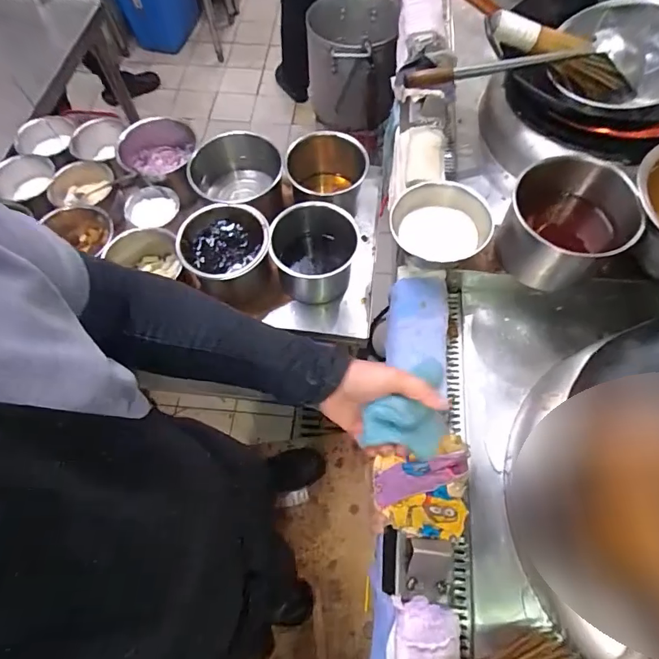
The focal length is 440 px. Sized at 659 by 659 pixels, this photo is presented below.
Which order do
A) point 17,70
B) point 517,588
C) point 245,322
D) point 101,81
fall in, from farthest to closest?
point 101,81
point 17,70
point 517,588
point 245,322

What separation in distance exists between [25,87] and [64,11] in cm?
30.0

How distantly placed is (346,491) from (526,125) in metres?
1.104

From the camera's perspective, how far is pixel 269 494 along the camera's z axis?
1408 mm

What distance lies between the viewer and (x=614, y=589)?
54.5cm

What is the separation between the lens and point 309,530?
1.341 metres

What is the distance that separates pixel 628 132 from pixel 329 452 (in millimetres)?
1141

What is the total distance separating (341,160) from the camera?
89.9cm

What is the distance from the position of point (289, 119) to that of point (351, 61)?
1147 millimetres

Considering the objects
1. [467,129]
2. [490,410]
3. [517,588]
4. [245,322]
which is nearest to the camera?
[245,322]

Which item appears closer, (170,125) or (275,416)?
(170,125)

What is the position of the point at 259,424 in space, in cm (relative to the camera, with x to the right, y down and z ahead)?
(-23.8, 32.3, 149.0)

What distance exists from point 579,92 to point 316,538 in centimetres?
132.8

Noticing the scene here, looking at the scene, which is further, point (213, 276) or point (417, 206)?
point (417, 206)

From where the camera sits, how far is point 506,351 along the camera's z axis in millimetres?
775

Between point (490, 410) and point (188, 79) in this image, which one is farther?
point (188, 79)

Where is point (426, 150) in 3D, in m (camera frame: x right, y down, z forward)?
(0.194, -0.358, 0.872)

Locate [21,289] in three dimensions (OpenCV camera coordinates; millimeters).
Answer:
(-168, -22, 239)

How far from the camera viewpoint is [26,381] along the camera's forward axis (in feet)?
0.710

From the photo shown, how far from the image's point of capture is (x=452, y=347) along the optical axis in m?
0.782

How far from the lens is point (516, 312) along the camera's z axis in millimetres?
812

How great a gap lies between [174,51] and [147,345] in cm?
256.8

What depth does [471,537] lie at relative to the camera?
66.2cm
